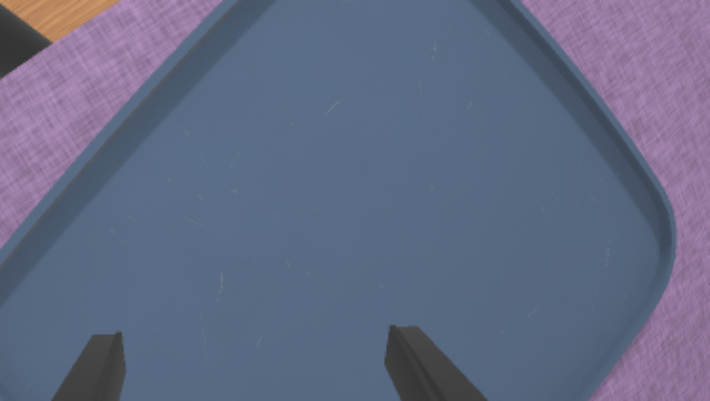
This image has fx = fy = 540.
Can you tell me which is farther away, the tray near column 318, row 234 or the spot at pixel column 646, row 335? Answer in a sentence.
Between the tray near column 318, row 234 and the spot at pixel column 646, row 335, the more distant from the lens is the spot at pixel column 646, row 335.
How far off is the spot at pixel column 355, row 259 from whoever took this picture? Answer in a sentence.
Seen from the camera, the spot at pixel column 355, row 259 lies at a depth of 23.4 cm.
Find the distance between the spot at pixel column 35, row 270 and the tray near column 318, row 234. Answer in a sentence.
The real-world distance between the spot at pixel column 35, row 270 and the tray near column 318, row 234 is approximately 12.4 cm.
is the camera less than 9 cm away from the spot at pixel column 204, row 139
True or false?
False
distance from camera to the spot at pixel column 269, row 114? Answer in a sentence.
The z-distance from the camera to the spot at pixel column 269, row 114 is 22.1 cm.
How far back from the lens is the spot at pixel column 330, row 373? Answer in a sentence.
The depth of the spot at pixel column 330, row 373 is 23.5 cm.
